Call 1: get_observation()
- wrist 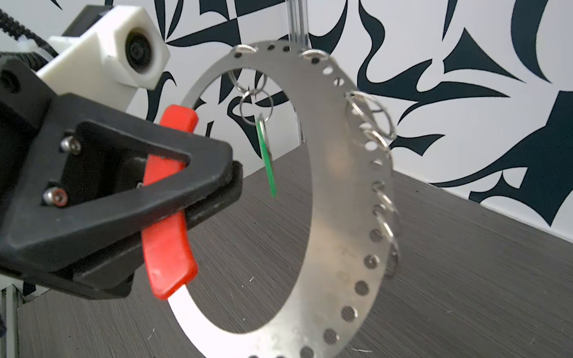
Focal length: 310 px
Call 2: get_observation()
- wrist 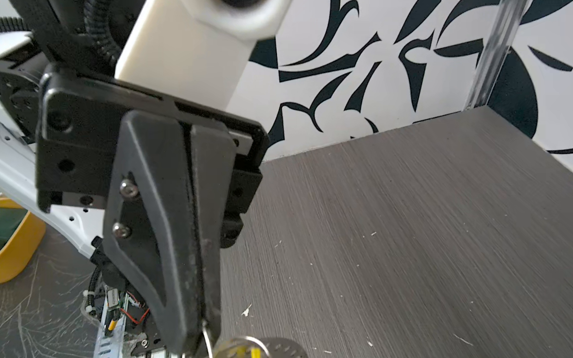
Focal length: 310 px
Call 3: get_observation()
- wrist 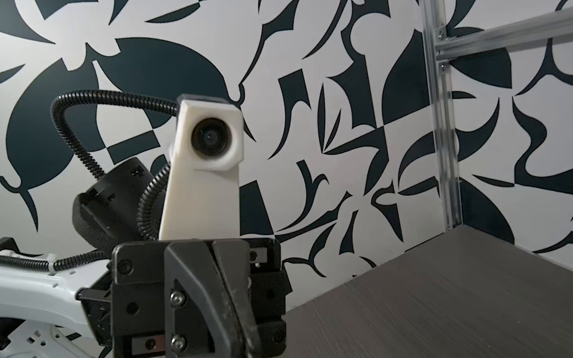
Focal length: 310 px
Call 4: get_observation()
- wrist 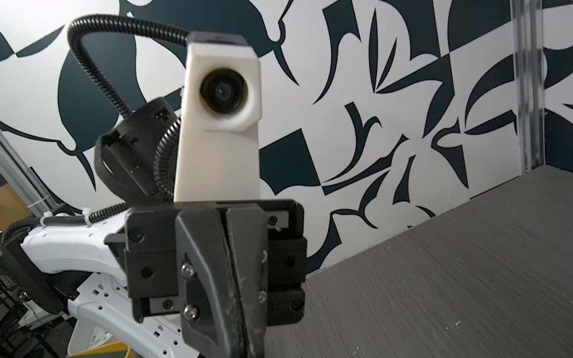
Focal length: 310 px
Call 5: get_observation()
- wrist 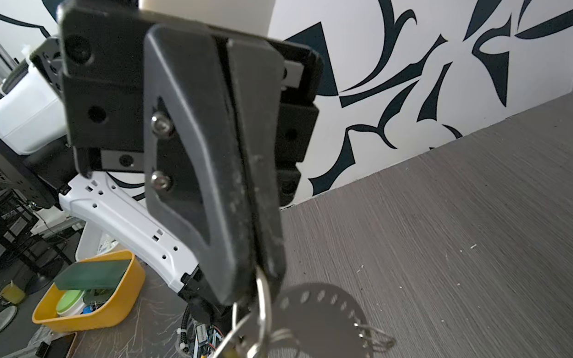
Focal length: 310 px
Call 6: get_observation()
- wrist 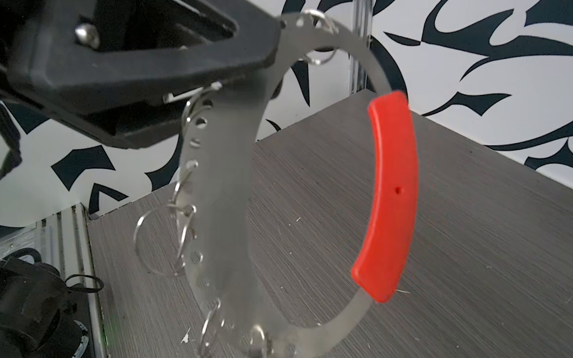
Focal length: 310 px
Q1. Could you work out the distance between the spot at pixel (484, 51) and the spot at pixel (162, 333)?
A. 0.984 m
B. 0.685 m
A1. B.

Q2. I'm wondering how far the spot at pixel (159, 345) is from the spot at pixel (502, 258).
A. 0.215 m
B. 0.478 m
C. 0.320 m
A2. B.

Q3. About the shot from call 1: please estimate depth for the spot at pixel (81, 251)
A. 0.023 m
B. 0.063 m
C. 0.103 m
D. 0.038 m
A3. C.

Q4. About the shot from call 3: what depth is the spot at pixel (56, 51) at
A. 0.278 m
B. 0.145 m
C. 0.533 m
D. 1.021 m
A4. C.

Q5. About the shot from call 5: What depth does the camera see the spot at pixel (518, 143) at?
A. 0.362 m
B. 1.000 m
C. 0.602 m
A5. C.

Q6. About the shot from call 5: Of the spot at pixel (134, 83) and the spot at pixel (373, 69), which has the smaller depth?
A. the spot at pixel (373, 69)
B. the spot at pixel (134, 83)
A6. B.

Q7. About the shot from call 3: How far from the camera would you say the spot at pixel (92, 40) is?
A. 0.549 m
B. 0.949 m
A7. A.

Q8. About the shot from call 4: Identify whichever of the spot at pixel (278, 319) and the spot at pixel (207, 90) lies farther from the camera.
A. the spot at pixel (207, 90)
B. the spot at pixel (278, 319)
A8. B.

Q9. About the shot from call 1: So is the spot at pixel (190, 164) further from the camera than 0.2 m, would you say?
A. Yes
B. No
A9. B.

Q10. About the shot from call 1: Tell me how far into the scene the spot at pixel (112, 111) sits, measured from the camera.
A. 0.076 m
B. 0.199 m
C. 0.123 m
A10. C.

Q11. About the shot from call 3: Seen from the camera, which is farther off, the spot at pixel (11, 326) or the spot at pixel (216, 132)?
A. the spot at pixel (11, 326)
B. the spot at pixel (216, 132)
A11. A.

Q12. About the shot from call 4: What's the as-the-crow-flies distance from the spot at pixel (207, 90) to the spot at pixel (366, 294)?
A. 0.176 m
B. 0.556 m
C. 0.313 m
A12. B.

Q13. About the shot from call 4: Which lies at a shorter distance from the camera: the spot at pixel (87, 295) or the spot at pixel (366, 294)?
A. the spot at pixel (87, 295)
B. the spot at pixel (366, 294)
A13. A.

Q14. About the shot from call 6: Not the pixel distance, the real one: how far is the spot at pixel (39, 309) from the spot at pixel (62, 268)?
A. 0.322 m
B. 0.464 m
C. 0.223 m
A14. C.

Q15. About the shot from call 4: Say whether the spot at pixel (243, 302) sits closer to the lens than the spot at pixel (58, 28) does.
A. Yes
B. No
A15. A.

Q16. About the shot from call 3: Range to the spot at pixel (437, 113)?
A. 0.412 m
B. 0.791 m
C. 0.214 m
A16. B.

